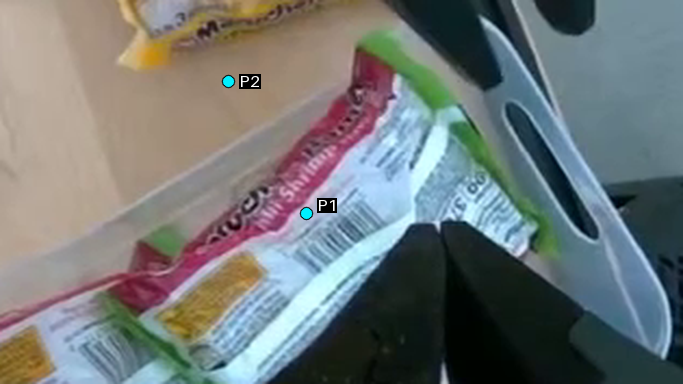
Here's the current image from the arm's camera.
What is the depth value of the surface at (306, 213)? Maybe 22.8 centimetres.
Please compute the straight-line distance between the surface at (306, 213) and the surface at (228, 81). I get 9.0 centimetres.
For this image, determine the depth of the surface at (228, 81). 29.2 centimetres or so.
